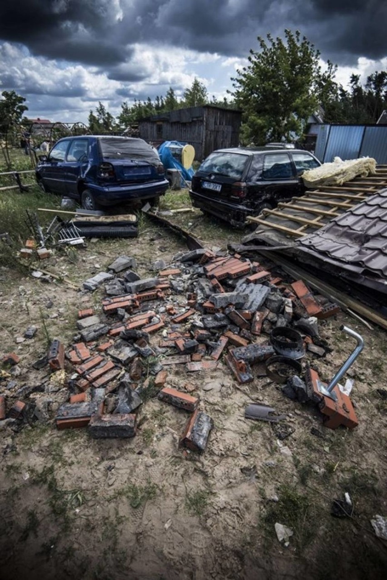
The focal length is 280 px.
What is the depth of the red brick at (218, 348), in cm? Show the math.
Edge pixels: (226, 336), (213, 359)
Actual size: about 29.6 cm
Size in the image = sqrt((226 - 213)^2 + (359 - 336)^2) = 26 px
Distance = focal length * actual size / size in the image = 280 * 29.6 / 26 = 318.8 cm
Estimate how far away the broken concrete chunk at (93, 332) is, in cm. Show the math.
Edge pixels: (81, 338), (109, 326)
Actual size: about 36.9 cm
Size in the image = sqrt((109 - 81)^2 + (338 - 326)^2) = 30 px
Distance = focal length * actual size / size in the image = 280 * 36.9 / 30 = 344.4 cm
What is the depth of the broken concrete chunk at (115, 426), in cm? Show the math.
Edge pixels: (88, 427), (136, 426)
Actual size: about 39.5 cm
Size in the image = sqrt((136 - 88)^2 + (427 - 426)^2) = 48 px
Distance = focal length * actual size / size in the image = 280 * 39.5 / 48 = 230.4 cm
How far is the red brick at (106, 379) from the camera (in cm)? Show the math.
Edge pixels: (94, 387), (120, 368)
Actual size: about 32.7 cm
Size in the image = sqrt((120 - 94)^2 + (387 - 368)^2) = 32 px
Distance = focal length * actual size / size in the image = 280 * 32.7 / 32 = 286.1 cm
